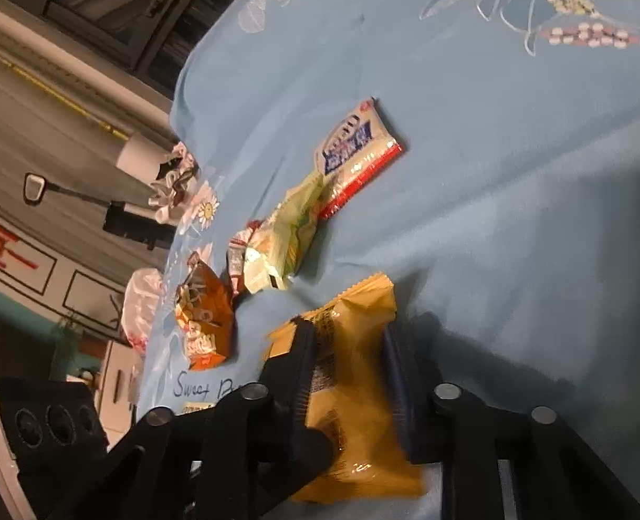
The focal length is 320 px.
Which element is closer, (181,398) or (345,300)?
(345,300)

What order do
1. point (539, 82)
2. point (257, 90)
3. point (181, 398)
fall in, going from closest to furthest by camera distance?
point (539, 82)
point (181, 398)
point (257, 90)

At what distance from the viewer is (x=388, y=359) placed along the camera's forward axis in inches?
3.92

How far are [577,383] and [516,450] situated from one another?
0.03m

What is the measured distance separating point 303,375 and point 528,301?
0.259 ft

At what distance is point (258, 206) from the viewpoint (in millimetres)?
324

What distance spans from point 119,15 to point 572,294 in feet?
5.08

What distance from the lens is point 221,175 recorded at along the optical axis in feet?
1.57

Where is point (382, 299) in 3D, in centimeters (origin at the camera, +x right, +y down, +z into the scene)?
(2.4, 1.6, 12.6)

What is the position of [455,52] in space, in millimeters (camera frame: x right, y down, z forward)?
(95, -150, 183)

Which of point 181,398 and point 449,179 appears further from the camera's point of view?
point 181,398

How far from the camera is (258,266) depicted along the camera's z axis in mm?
234

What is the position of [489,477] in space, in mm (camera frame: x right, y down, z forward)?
(33, 44, 47)

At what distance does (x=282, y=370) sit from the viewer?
0.09m

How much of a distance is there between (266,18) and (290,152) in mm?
339

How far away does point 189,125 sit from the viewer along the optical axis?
2.088 feet

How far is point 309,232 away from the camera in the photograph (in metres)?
0.21

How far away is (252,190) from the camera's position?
1.173 feet

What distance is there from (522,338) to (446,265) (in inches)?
1.87

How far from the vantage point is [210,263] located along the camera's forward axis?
0.37 meters

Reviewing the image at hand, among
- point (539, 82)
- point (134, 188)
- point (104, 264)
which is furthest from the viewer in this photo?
point (104, 264)

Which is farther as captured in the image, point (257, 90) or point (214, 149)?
point (214, 149)

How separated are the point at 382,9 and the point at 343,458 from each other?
47.3 cm
